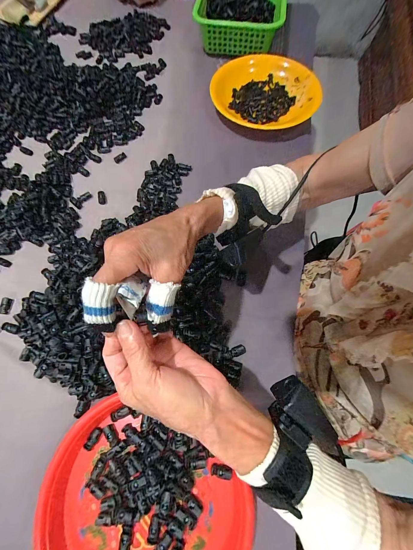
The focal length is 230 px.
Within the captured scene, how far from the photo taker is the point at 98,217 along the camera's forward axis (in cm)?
45.4

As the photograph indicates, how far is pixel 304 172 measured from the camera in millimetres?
305

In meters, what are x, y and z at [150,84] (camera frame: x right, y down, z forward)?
(-0.139, -0.479, 0.582)

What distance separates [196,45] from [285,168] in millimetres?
653

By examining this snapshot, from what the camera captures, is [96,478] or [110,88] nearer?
[96,478]

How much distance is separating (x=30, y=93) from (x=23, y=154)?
0.160 meters

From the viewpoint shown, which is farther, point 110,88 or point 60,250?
point 110,88

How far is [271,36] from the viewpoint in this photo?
58.1cm

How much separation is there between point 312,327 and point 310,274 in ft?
0.360

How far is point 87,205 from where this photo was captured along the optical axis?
464 millimetres

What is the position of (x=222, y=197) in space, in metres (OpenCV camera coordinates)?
(0.017, -0.082, 0.245)

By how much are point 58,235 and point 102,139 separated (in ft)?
0.815

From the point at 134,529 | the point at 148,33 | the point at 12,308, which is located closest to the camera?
the point at 134,529

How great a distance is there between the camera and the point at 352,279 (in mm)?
293

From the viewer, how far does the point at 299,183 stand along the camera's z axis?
1.003 ft

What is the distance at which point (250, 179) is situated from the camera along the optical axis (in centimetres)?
28.8

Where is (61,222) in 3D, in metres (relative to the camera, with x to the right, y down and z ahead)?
(-0.276, -0.100, 0.440)

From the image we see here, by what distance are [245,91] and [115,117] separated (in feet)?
1.057

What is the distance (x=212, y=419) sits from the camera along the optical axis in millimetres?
180

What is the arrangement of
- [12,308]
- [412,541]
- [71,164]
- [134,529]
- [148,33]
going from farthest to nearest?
[148,33], [71,164], [12,308], [134,529], [412,541]

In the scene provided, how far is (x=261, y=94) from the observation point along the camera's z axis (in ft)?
1.860

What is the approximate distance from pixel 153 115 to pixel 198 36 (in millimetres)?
326

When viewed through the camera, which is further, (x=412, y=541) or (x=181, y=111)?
(x=181, y=111)
